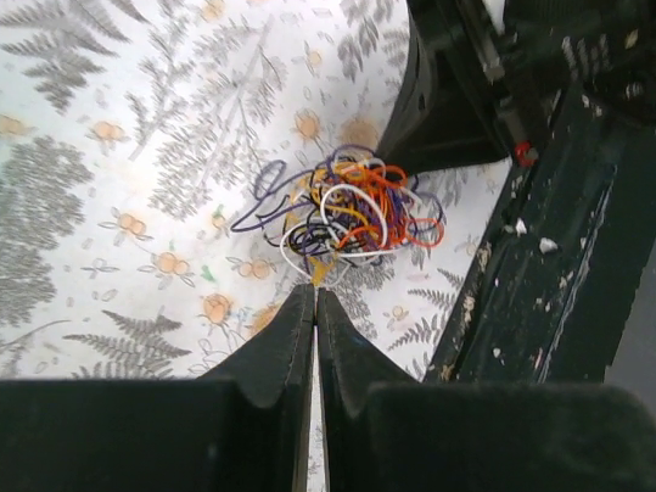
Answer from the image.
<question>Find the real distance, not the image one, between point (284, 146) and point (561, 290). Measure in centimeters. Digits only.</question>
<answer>24.0</answer>
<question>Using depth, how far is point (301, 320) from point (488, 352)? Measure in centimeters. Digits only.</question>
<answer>28.8</answer>
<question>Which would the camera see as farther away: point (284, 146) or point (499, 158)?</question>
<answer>point (284, 146)</answer>
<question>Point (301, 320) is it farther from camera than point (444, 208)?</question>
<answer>no</answer>
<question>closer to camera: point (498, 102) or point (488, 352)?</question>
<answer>point (498, 102)</answer>
